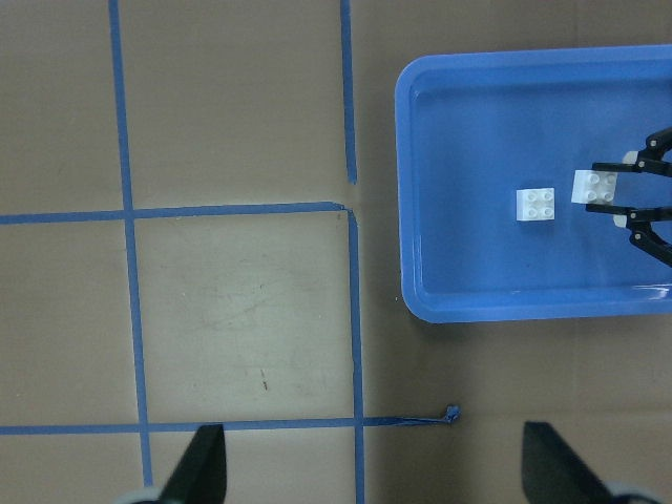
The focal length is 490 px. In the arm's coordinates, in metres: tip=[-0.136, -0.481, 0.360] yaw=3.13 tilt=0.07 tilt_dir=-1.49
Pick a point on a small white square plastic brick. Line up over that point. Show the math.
Small white square plastic brick: pixel (536, 204)
Going straight down, the gripper lands at: (355, 290)
Gap right in the picture ≈ 0.185 m
Gap up in the picture ≈ 0.088 m
Picture right, in the arm's axes = (cos(yaw), sin(yaw)) = (cos(3.13), sin(3.13)) = (-1.000, 0.012)
Picture up, in the arm's axes = (-sin(yaw), cos(yaw)) = (-0.012, -1.000)
Move = gap right × picture right + gap up × picture up = 0.185 × (-1.000, 0.012) + 0.088 × (-0.012, -1.000) = (-0.186, -0.086) m
New position = tip + move = (-0.136, -0.481) + (-0.186, -0.086) = (-0.322, -0.567) m
Distance to move = √((-0.186)² + (-0.086)²) = 0.205 m
Lined up already (within 0.02 m)? 0.205 ≥ 0.02, so no
